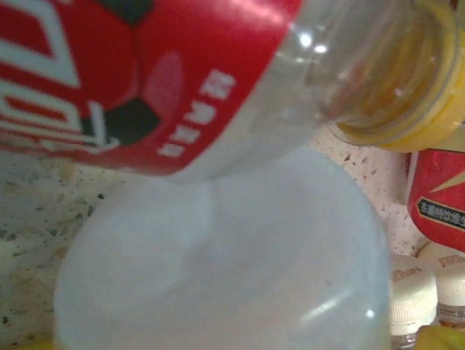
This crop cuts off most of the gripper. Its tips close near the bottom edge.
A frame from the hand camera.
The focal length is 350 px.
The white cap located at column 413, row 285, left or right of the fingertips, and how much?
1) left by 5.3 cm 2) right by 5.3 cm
2)
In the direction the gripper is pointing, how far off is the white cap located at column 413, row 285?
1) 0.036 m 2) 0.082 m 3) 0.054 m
1)
